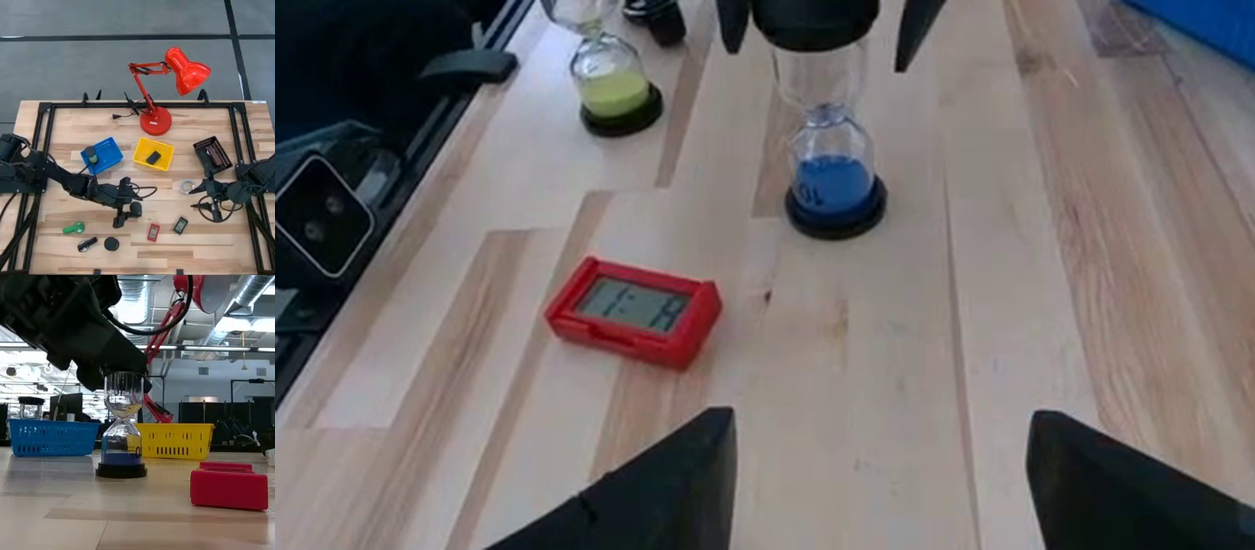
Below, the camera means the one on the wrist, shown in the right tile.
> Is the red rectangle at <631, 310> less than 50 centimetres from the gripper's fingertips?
yes
